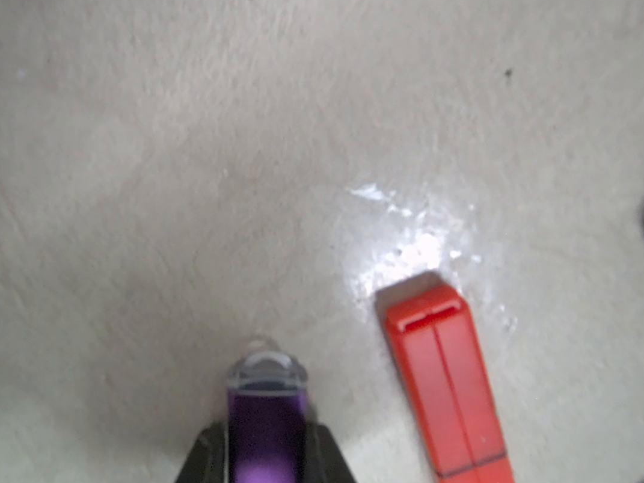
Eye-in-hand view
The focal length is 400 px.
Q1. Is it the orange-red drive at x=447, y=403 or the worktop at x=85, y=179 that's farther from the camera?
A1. The orange-red drive.

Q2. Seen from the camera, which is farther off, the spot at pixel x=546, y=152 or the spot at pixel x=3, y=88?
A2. The spot at pixel x=546, y=152.

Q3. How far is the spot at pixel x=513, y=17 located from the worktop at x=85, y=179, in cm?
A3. 7.8 centimeters.

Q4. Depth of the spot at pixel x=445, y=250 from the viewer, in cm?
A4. 8.2 centimeters.

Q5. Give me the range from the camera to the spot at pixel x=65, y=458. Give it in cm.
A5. 8.2 centimeters.

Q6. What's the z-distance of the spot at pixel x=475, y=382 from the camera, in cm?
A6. 9.0 centimeters.

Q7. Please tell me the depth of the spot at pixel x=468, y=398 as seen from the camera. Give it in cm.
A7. 9.1 centimeters.

